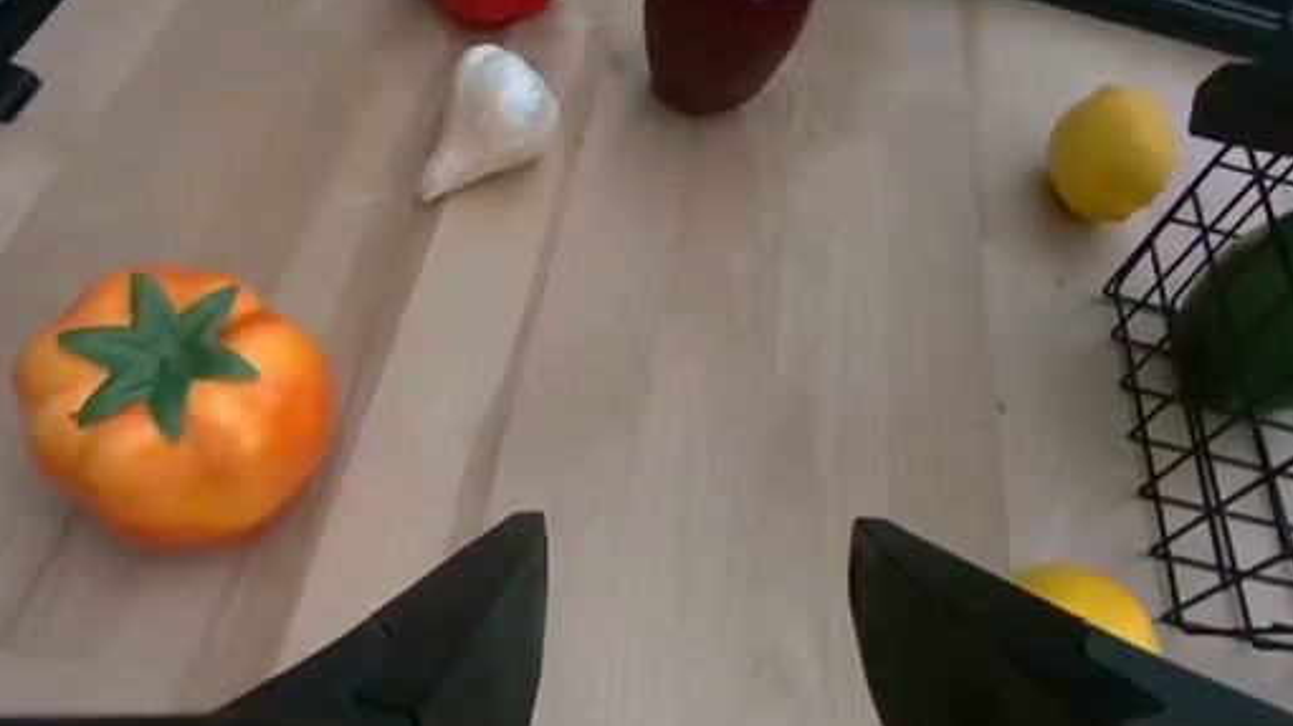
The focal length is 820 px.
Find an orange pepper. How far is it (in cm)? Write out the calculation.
Location: (175, 406)
Edge pixels: (75, 303), (280, 509)
Apparent size = sqrt((280 - 75)^2 + (509 - 303)^2) = 291 px
Actual size ≈ 7.5 cm
Depth = focal length * actual size / apparent size = 820 * 7.5 / 291 = 21.1 cm
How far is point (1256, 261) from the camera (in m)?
0.32
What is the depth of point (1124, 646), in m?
0.07
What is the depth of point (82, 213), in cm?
29.8
